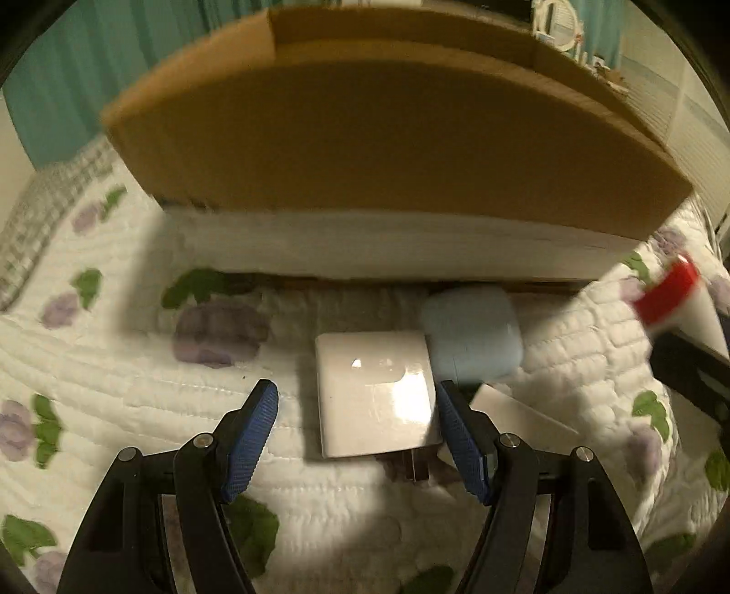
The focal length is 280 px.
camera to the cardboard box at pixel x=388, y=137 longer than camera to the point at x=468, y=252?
no
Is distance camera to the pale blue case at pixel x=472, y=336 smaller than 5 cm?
no
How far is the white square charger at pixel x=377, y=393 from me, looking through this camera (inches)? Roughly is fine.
4 in
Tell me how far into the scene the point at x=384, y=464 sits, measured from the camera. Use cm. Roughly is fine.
11 cm
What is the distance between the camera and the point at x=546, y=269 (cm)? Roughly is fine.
10 cm
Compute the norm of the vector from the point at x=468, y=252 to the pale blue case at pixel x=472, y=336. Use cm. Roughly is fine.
4 cm
